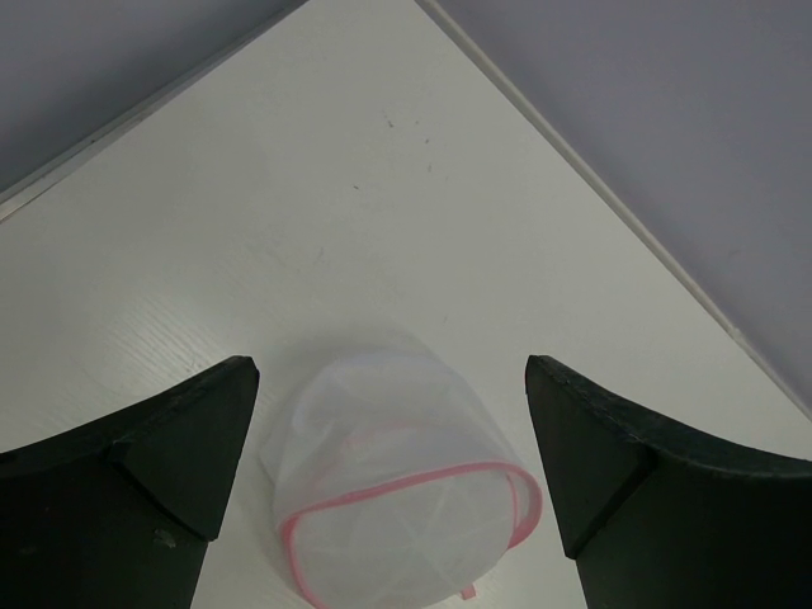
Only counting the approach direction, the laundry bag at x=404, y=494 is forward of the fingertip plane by 1.0 inches.
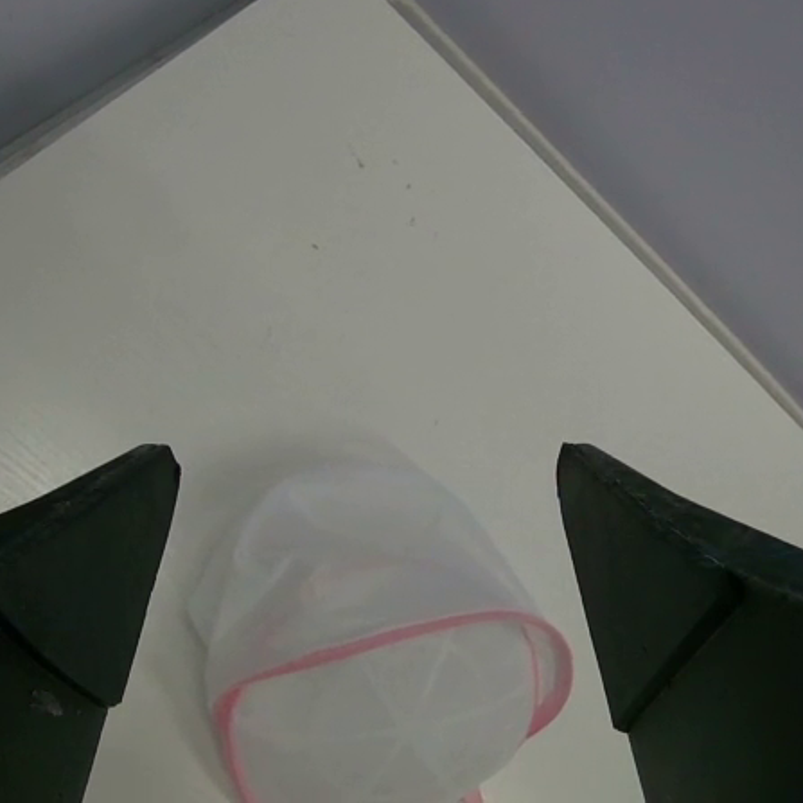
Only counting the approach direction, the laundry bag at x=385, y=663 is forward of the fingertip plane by 0.8 inches.
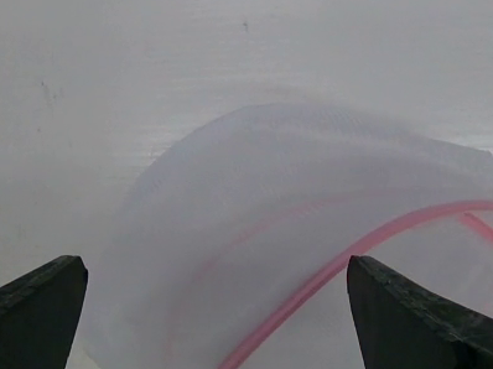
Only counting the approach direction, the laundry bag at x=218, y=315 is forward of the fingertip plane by 1.5 inches.
